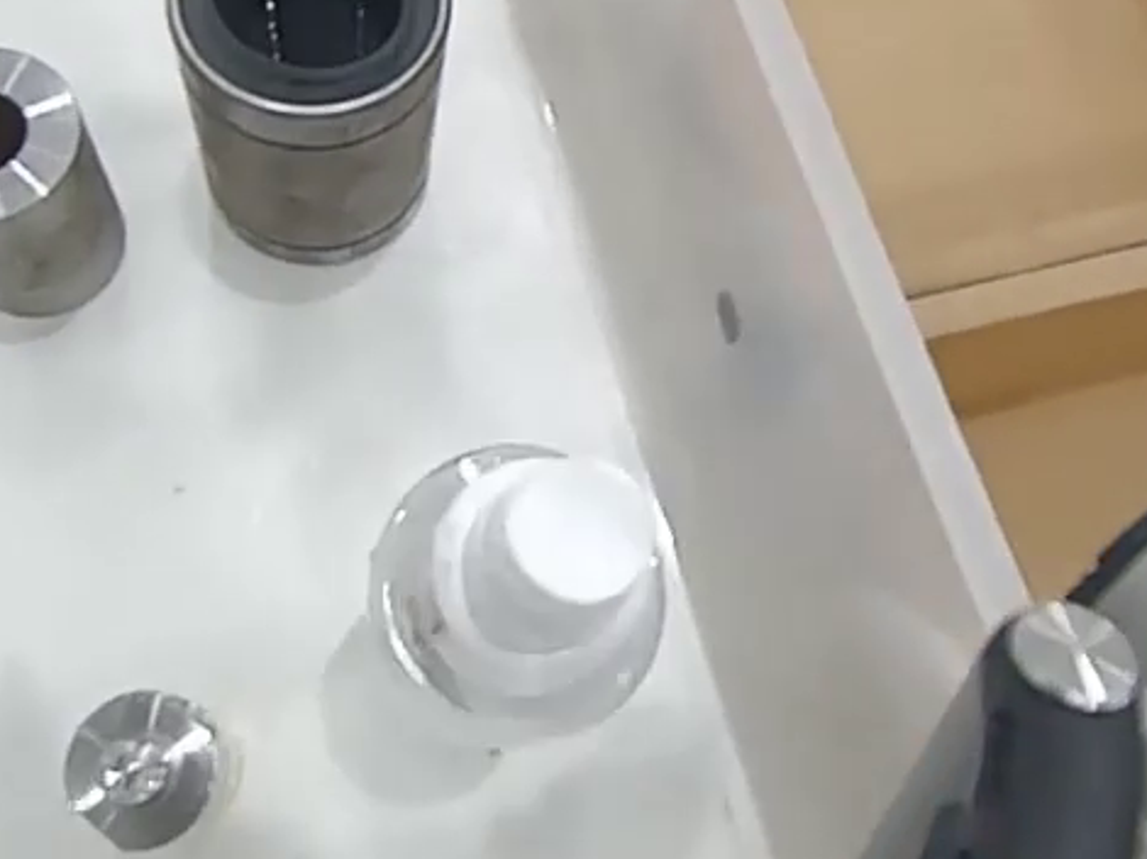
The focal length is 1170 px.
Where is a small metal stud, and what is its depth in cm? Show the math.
Pixel: (142, 772)
Opposite edges: (92, 713), (199, 820)
Apparent span = sqrt((199 - 92)**2 + (820 - 713)**2) = 151 px
Real span ~ 2.6 cm
Depth = focal length * real span / apparent span = 1170 * 2.6 / 151 = 20.1 cm
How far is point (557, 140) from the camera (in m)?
0.29
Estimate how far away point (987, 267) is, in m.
0.21
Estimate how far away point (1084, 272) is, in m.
0.21
